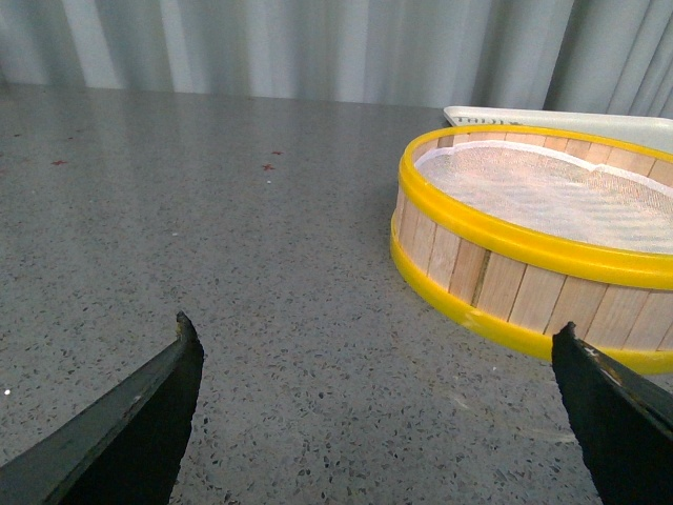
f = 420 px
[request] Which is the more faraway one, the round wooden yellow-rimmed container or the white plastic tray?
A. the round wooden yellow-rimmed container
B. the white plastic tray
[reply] B
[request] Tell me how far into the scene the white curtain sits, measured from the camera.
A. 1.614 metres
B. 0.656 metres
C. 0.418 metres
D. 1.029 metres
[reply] B
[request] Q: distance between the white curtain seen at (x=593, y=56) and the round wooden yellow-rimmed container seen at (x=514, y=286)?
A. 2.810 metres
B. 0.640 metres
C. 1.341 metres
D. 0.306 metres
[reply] B
